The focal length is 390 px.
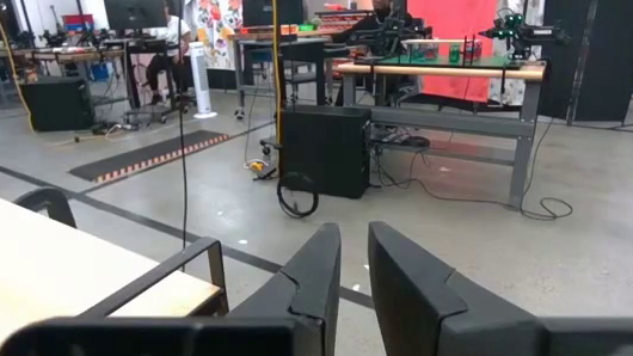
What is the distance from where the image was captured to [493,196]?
247.2 centimetres

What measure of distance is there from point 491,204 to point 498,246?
467 millimetres

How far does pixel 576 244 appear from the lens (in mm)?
1963

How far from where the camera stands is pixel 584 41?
142.78 inches

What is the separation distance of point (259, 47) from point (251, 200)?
1.34 meters

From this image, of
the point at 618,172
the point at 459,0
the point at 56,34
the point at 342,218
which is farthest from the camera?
the point at 56,34

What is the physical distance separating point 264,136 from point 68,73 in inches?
101.75

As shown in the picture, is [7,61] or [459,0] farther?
[7,61]

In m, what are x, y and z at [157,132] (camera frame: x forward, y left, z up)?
(4.068, 1.675, 0.484)

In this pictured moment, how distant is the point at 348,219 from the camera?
229.1 centimetres

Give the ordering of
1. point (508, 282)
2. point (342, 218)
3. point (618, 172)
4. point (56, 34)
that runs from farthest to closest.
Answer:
point (56, 34)
point (618, 172)
point (342, 218)
point (508, 282)

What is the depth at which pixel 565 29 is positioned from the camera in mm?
3713

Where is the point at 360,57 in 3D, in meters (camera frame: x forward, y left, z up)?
(2.772, -0.315, 0.866)

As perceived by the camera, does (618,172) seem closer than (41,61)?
Yes

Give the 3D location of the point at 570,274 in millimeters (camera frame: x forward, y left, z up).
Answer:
(1749, -1156, -438)

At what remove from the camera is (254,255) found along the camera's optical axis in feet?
6.54

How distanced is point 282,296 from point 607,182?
3.26 meters

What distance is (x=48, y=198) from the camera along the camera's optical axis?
638 millimetres

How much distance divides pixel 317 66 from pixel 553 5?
2606mm

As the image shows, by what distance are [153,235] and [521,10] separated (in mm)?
3986

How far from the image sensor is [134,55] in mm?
4380

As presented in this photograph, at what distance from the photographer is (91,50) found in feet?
13.38

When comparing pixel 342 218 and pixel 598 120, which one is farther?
pixel 598 120
